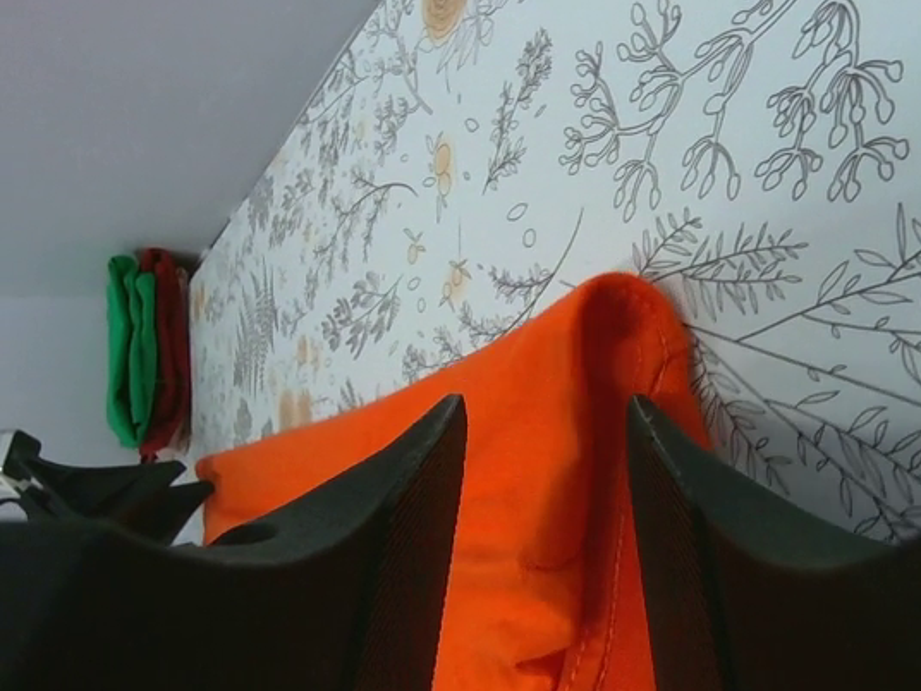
The way the orange-red cloth at pixel column 543, row 640 must go, vertically in the frame, to land at the floral cloth at pixel column 808, row 114 is up.
In the photo, the floral cloth at pixel column 808, row 114 appears, relative to the orange-red cloth at pixel column 543, row 640, more to the right.
